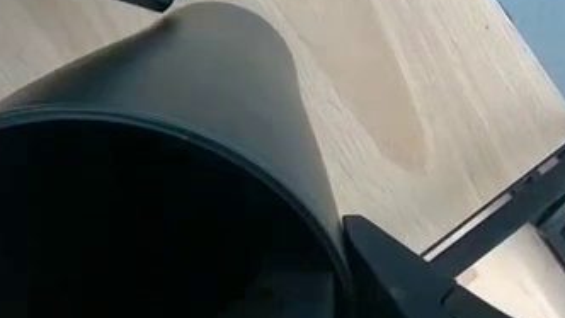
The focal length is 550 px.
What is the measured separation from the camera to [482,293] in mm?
387

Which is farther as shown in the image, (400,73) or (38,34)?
(400,73)

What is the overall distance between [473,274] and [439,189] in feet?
0.522

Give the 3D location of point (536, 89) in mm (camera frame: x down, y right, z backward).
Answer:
(-33, 119, -254)

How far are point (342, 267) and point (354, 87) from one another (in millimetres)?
168

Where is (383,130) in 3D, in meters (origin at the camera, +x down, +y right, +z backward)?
(-0.013, 0.046, -0.248)

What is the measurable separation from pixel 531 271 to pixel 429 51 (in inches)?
8.63

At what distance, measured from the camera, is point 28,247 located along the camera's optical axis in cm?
13.5

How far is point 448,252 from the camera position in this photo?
8.57 inches

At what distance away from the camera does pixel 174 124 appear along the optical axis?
7.9cm

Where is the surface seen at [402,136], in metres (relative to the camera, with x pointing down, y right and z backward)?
(-0.010, 0.055, -0.249)

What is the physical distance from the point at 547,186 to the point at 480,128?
0.047m

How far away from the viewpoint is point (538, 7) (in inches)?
48.63

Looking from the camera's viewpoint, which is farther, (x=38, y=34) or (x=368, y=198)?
(x=368, y=198)

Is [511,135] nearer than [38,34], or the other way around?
[38,34]

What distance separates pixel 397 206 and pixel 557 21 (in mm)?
1195

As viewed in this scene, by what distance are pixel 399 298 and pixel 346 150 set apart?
177 millimetres

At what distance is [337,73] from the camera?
0.244 m

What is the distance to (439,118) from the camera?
25.0cm

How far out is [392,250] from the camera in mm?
88

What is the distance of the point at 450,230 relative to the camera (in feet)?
0.836
